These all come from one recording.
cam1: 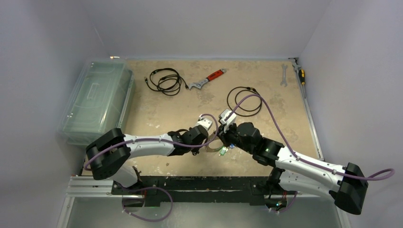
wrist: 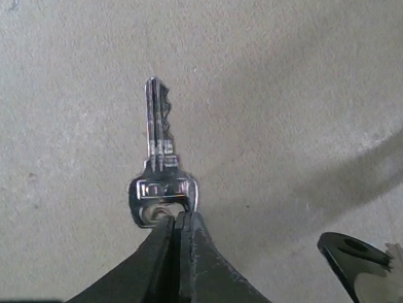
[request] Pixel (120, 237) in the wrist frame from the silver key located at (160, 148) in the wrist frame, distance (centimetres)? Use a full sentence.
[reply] The silver key located at (160, 148) in the wrist frame lies at a distance from pixel (120, 237) in the wrist frame of about 3.7 cm.
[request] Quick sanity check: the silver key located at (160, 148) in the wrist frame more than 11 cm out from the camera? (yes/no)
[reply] Yes.
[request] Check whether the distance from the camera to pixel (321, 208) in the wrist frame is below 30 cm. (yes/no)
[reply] Yes.
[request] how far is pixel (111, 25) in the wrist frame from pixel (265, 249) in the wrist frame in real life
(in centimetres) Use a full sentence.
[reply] The vector from pixel (265, 249) in the wrist frame to pixel (111, 25) in the wrist frame has a length of 9.7 cm.
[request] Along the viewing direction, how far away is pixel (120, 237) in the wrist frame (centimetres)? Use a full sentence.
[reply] Pixel (120, 237) in the wrist frame is at a depth of 16.4 cm.
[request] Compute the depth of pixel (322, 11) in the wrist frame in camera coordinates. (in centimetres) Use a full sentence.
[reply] The distance from the camera to pixel (322, 11) in the wrist frame is 14.7 cm.
